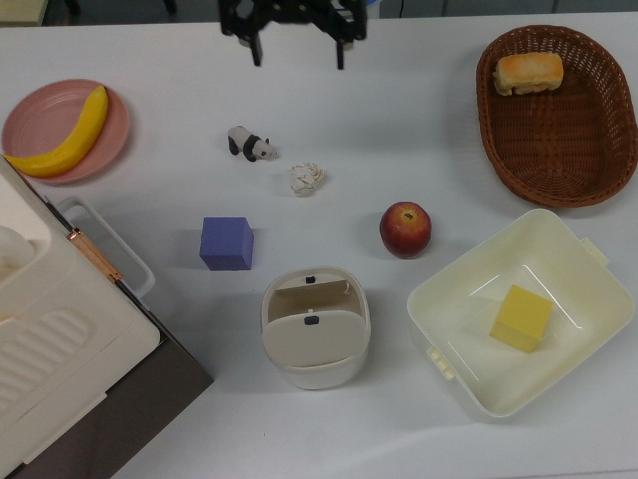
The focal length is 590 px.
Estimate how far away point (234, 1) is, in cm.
58.1
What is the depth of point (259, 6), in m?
0.586
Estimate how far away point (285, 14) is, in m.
0.593
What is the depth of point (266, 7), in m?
0.583
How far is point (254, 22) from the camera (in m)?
0.597
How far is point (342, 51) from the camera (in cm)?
63.4
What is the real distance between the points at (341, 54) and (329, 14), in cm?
4.5
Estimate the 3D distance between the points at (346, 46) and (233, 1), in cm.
12.2
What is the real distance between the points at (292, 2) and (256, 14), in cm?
4.6
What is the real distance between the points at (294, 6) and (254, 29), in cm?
5.3
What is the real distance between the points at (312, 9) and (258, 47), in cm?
9.2
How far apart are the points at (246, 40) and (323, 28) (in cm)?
8.6
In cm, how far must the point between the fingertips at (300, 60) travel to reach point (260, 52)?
4.4
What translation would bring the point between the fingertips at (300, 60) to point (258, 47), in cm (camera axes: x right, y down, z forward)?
-4.2, -0.8, -2.0
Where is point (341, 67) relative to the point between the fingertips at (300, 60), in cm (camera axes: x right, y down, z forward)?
4.7, 1.0, -0.9
